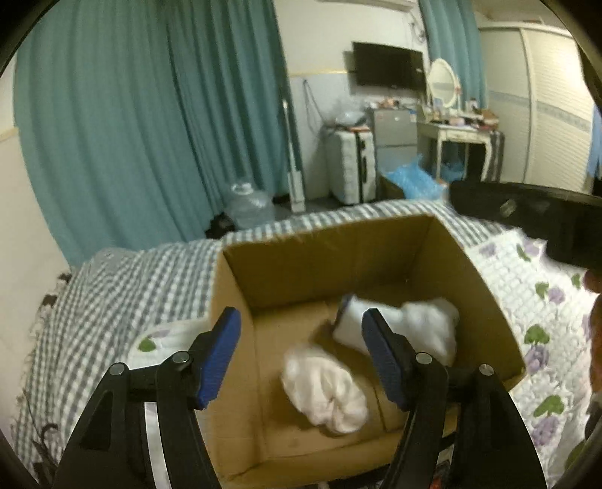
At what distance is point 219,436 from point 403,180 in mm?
1575

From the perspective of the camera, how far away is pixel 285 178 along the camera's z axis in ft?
6.59

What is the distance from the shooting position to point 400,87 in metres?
1.54

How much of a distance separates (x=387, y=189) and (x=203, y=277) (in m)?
1.54

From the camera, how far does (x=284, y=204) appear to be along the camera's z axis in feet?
6.84

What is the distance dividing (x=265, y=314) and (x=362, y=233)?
0.470ft

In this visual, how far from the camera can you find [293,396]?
16.7 centimetres

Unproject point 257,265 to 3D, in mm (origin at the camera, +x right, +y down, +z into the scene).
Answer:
(-39, 11, 211)

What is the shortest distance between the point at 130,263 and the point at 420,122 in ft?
7.33

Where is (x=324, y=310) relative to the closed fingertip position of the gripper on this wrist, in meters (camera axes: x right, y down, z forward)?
(0.029, 0.031, 0.131)

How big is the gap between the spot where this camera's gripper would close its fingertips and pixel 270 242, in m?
0.08

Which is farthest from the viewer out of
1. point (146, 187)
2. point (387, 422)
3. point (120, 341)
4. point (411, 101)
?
point (411, 101)

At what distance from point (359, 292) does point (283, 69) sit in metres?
1.98

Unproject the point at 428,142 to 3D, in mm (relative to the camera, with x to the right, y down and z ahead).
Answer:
(1164, -997, 1689)

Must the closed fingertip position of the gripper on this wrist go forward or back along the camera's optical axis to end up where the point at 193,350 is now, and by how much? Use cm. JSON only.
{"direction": "back", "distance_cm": 5.2}

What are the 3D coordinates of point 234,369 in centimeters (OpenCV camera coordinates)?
(-5.0, 9.1, 16.1)

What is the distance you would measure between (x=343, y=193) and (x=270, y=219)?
0.64 m

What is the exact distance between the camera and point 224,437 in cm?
10.3

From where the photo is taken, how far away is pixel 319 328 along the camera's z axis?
0.804 ft

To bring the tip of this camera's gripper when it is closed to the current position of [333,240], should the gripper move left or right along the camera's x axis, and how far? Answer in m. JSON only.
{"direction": "right", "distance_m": 0.032}

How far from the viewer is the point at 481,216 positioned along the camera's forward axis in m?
0.08

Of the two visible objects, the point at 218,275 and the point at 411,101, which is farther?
the point at 411,101

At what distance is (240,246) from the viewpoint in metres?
0.20

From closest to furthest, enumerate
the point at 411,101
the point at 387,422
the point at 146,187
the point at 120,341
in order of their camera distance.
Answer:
the point at 387,422
the point at 120,341
the point at 146,187
the point at 411,101

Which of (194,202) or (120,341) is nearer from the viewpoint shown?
(120,341)

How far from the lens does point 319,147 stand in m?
1.86

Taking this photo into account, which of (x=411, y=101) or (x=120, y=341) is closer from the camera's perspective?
(x=120, y=341)
